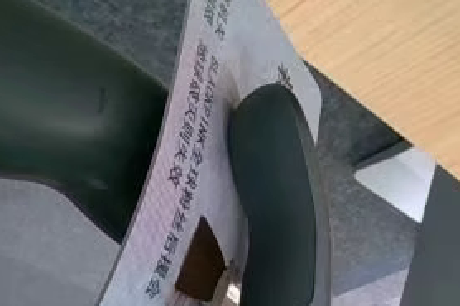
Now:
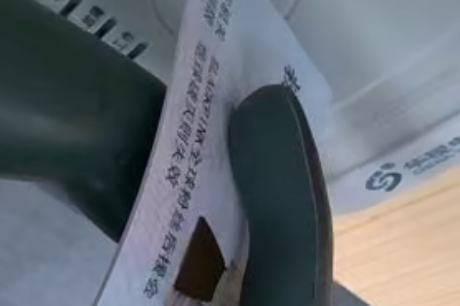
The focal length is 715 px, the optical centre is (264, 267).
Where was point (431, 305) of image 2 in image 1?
[406, 78]
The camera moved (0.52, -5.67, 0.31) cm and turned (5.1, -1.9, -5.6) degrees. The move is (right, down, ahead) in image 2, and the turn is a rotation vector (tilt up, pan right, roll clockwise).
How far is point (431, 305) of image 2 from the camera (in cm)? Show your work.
In image 1: (406, 78)
Lens distortion: small
Corrected for the turn = (406, 78) rotated by (-5.1, 1.9, 5.6) degrees = (442, 159)
Parallax in y = 159 - 305 = -146 px
Pixels from centre = 159 - 267 = -108 px
Depth = (focal length * move down - pixels from centre * move ahead) / parallax = (715 * (-5.67) - (-108) * 0.31) / (-146) = (-4054.05 - (-33.48)) / (-146) = -4020.57 / (-146) = 27.5 cm
